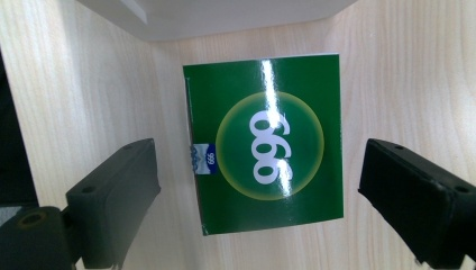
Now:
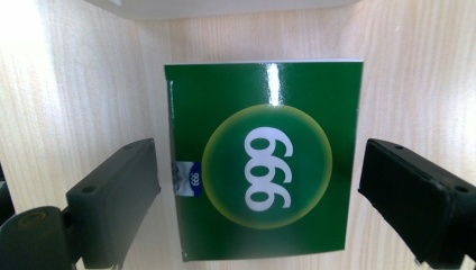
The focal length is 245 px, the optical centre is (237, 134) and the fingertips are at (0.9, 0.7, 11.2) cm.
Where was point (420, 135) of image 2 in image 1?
[405, 126]
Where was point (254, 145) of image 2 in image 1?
[258, 126]
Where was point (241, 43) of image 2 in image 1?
[240, 55]
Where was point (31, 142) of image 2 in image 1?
[60, 154]
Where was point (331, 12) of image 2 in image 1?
[314, 25]
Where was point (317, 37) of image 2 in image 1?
[304, 46]
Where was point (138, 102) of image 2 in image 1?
[153, 112]
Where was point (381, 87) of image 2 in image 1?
[364, 85]
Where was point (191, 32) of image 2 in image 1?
[197, 48]
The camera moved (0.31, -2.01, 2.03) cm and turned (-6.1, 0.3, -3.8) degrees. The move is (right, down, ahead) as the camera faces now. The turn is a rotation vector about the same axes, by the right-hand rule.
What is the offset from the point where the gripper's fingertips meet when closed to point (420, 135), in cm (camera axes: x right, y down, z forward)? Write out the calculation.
Match in image 1: (405, 126)
Lens distortion: small
Corrected for the turn = (405, 126) rotated by (6.1, -0.3, 3.8) degrees = (405, 111)
Shift in y = 111 - 135 = -24 px
Pixels from centre = 111 - 134 = -23 px
Depth = (focal length * move down - pixels from centre * move ahead) / shift = (245 * (-2.01) - (-23) * 2.03) / (-24) = (-492.45 - (-46.69)) / (-24) = -445.76 / (-24) = 18.6 cm
Right of the camera: about 14.1 cm
Down from the camera: about 0.1 cm
Offset = (right, down, depth) - fingertips = (14.1, 0.1, 18.6) - (0.9, 0.7, 11.2) = (13.2, -0.6, 7.4) cm
Would the fingertips close on that exact spot? no
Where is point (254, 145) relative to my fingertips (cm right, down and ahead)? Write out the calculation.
Match in image 1: (258, 126)
Lens distortion: small
Corrected for the turn = (258, 126) rotated by (6.1, -0.3, 3.8) degrees = (258, 101)
Shift in y = 101 - 145 = -44 px
Pixels from centre = 101 - 134 = -33 px
Depth = (focal length * move down - pixels from centre * move ahead) / shift = (245 * (-2.01) - (-33) * 2.03) / (-44) = (-492.45 - (-66.99)) / (-44) = -425.46 / (-44) = 9.7 cm
Right of the camera = (x - centre x) * depth / focal length = (254 - 237) * 9.7 / 245 = 0.7 cm
Down from the camera = (y - centre y) * depth / focal length = (145 - 134) * 9.7 / 245 = 0.4 cm
Offset = (right, down, depth) - fingertips = (0.7, 0.4, 9.7) - (0.9, 0.7, 11.2) = (-0.2, -0.3, -1.5) cm
Would the fingertips close on that exact spot? yes
